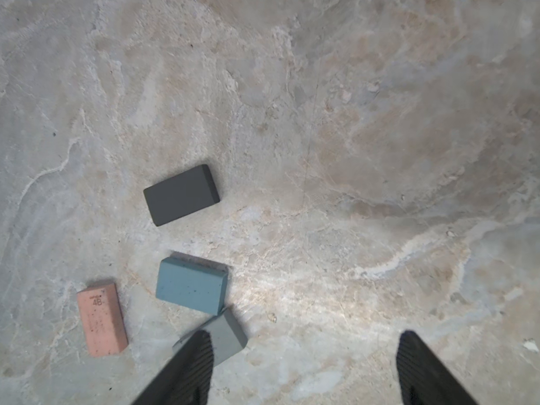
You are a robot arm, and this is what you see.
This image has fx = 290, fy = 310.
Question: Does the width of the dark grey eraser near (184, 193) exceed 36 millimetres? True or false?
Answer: False

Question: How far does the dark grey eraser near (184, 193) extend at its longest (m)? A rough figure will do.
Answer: Around 0.05 metres

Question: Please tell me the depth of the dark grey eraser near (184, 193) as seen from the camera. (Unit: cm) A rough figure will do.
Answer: Around 19 centimetres

